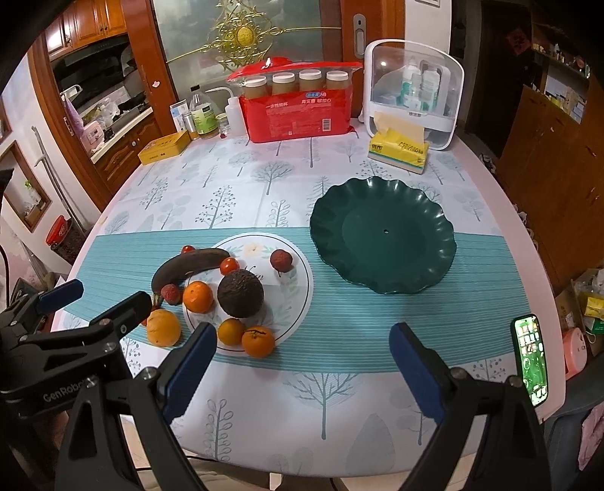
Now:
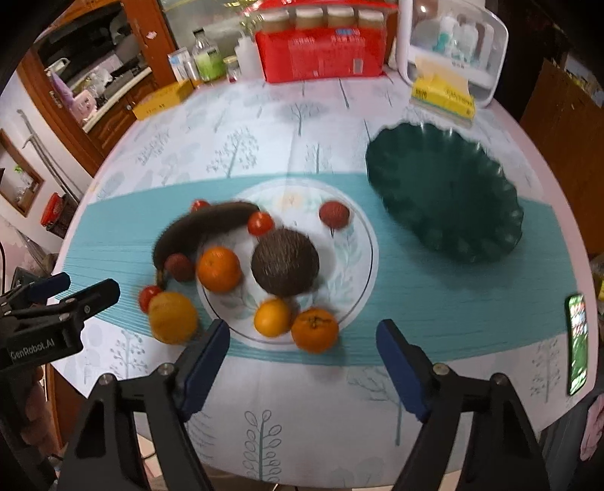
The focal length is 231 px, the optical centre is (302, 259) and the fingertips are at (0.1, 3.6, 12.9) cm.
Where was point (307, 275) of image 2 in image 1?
[251, 302]
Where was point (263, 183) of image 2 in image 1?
[235, 235]
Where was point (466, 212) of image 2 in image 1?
[396, 254]
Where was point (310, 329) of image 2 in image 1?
[252, 339]
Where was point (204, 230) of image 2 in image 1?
[189, 268]
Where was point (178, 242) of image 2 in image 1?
[171, 276]
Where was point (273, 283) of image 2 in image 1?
[230, 306]
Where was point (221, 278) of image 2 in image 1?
[198, 303]
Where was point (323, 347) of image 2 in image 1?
[262, 354]
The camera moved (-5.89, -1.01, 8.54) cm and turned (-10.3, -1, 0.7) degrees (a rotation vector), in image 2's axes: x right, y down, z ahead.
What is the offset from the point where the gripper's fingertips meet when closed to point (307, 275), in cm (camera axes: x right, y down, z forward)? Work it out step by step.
Match in image 1: (251, 302)
Lens distortion: small
Without the rotation = (251, 302) rotated by (10.3, 1, -0.7) degrees = (256, 260)
Disparity in x = 256 - 307 = -51 px
Pixels from centre = 256 - 302 = -46 px
Depth = (focal length · move right - pixels from centre · move ahead) / disparity = (231 · (-5.89) - (-46) · 8.54) / (-51) = (-1360.59 - (-392.84)) / (-51) = -967.75 / (-51) = 19.0 cm
Right of the camera = (x - centre x) · depth / focal length = (307 - 302) · 19.0 / 231 = 0.4 cm
Down from the camera = (y - centre y) · depth / focal length = (275 - 259) · 19.0 / 231 = 1.3 cm
From the fingertips = (right, down, depth) - fingertips = (0.4, 1.3, 19.0) - (0.1, 3.6, 12.9) = (0.3, -2.3, 6.1) cm
Between the fingers? no
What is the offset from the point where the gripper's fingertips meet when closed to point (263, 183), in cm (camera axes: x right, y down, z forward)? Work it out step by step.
Match in image 1: (235, 235)
Lens distortion: too large to triangulate
Estimated depth ≈ 28.6 cm
Right of the camera ≈ -5.2 cm
Down from the camera ≈ -9.9 cm
From the fingertips = (right, down, depth) - fingertips = (-5.2, -9.9, 28.6) - (0.1, 3.6, 12.9) = (-5.3, -13.5, 15.7) cm
Between the fingers? no
